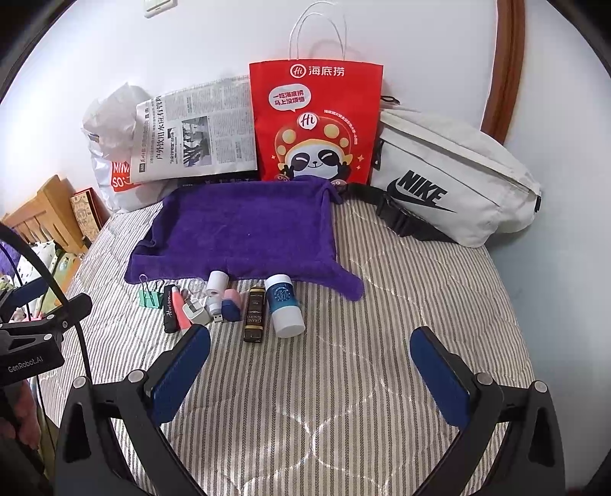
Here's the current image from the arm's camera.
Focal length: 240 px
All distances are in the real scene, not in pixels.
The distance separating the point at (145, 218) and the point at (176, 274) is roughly 24 cm.
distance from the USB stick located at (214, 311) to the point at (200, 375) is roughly 9 cm
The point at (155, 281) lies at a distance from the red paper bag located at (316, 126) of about 39 cm.
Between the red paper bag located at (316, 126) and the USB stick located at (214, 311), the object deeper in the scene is the red paper bag.
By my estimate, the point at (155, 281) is 33 cm from the camera.
